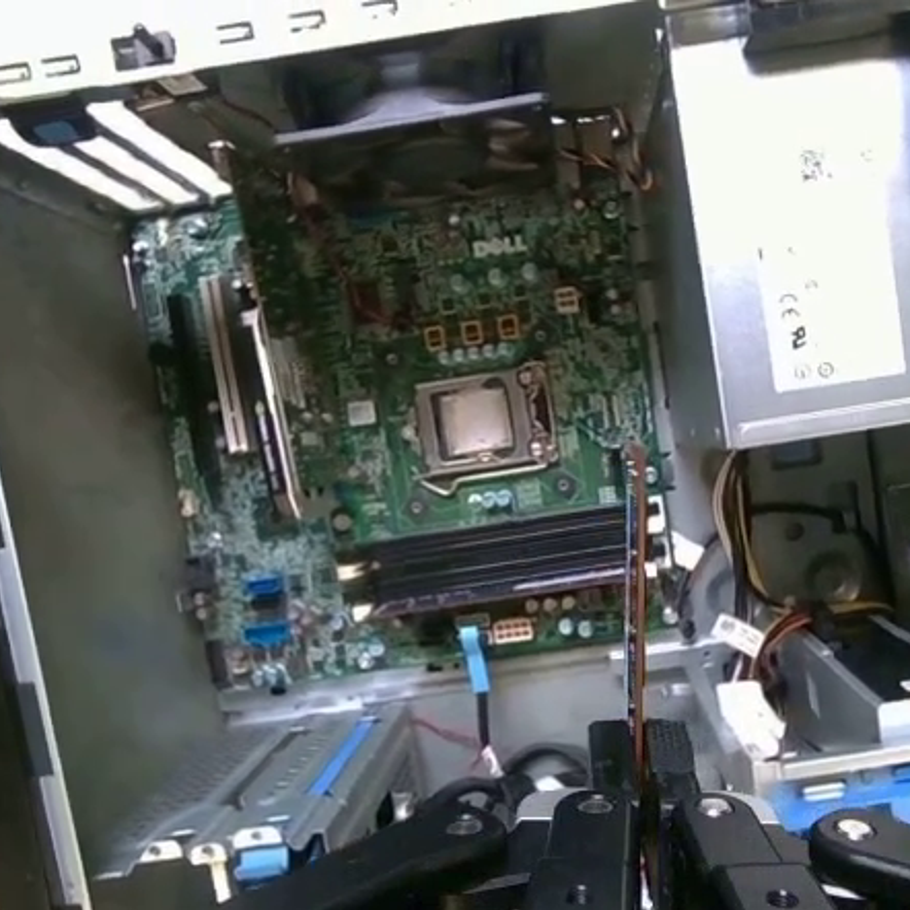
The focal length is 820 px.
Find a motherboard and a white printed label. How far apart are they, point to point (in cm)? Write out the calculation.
Motherboard: pixel (408, 396), depth: about 40.6 cm
White printed label: pixel (824, 262), depth: about 26.0 cm
Offset in the image plane: about 16.4 cm
Depth offset = 40.6 - 26.0 = 14.6 cm
Distance = sqrt(offset in the image plane^2 + depth offset^2) = sqrt(16.4^2 + 14.6^2) = 22.0 cm
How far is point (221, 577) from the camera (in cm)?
41.3
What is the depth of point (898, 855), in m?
0.104
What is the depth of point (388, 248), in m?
0.400
